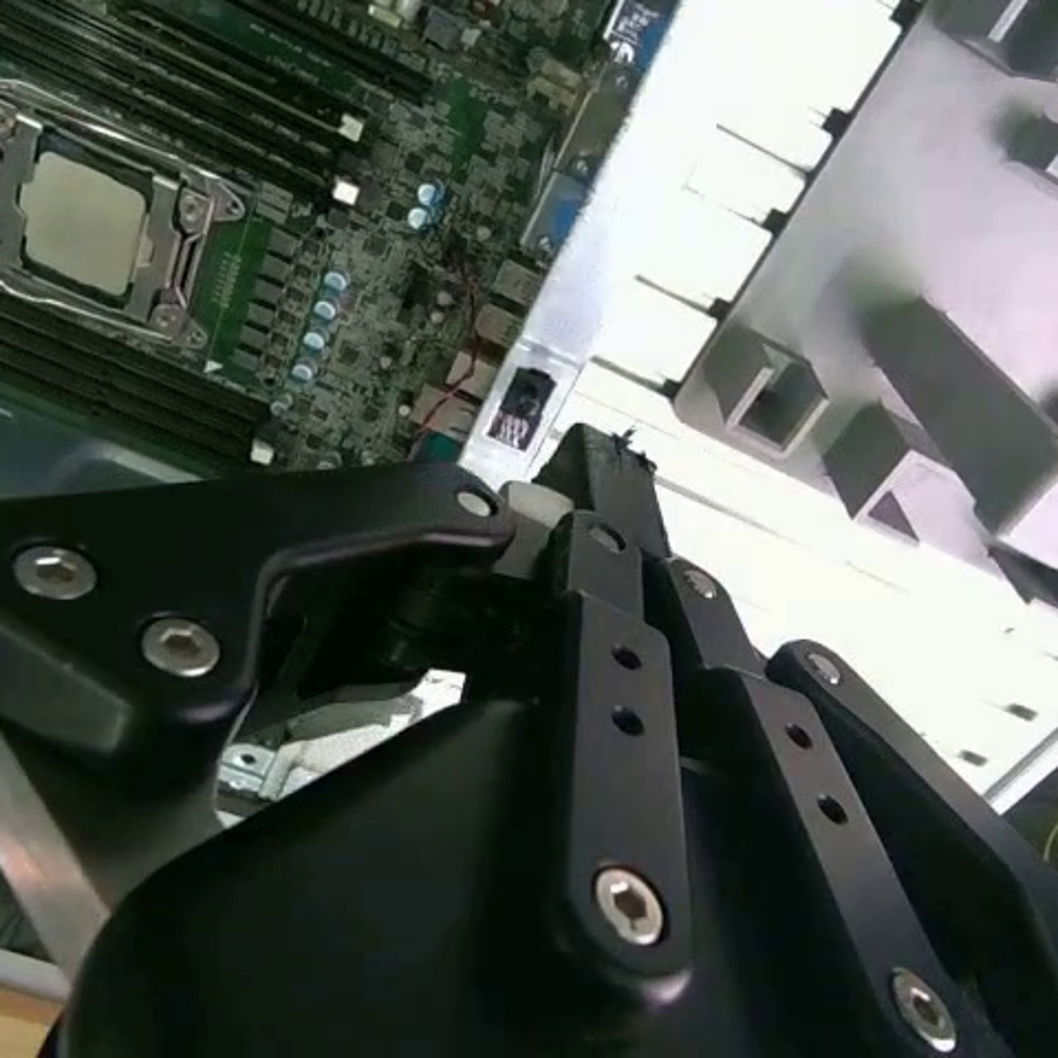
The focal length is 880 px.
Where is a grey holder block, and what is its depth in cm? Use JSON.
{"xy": [1048, 497], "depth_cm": 23.2}
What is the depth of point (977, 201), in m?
0.32
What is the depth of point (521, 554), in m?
0.12
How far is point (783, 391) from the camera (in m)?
0.35
